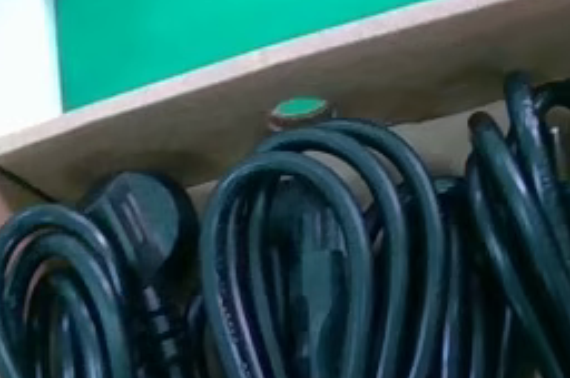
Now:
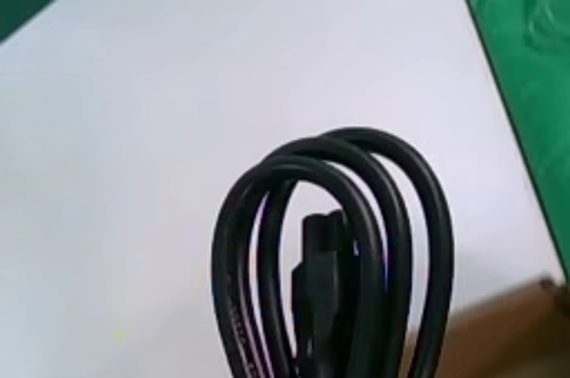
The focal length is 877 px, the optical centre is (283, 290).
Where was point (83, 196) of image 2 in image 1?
out of view
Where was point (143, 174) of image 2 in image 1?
out of view
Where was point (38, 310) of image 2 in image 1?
out of view
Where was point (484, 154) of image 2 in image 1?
out of view
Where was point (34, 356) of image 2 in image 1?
out of view
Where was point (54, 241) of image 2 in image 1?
out of view
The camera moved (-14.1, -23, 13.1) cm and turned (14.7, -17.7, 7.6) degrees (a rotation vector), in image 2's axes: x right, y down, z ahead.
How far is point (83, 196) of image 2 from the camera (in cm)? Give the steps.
In image 1: out of view, so can't triangulate
Depth: about 53.7 cm
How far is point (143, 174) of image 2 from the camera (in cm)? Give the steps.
In image 1: out of view, so can't triangulate
Depth: about 51.1 cm
